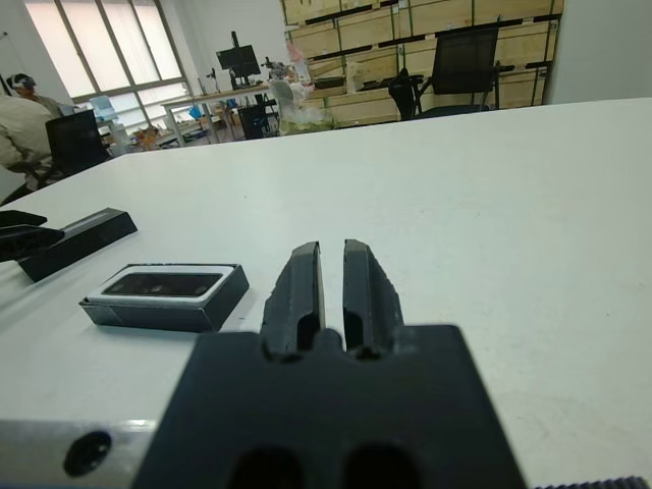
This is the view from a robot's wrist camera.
nearest pick (the box seen at <163, 296>, the spot at pixel <456, 67>):
box seen at <163, 296>
measured distance the box seen at <163, 296> to the seated person seen at <26, 112> (inches):
104.7
spatial distance the spot at pixel <409, 305> to the spot at pixel <187, 23> (inches):
201.3
the spot at pixel <563, 180> vs the seated person seen at <26, 112> closest:
spot at pixel <563, 180>
the spot at pixel <500, 192> z-depth (inches):
12.0
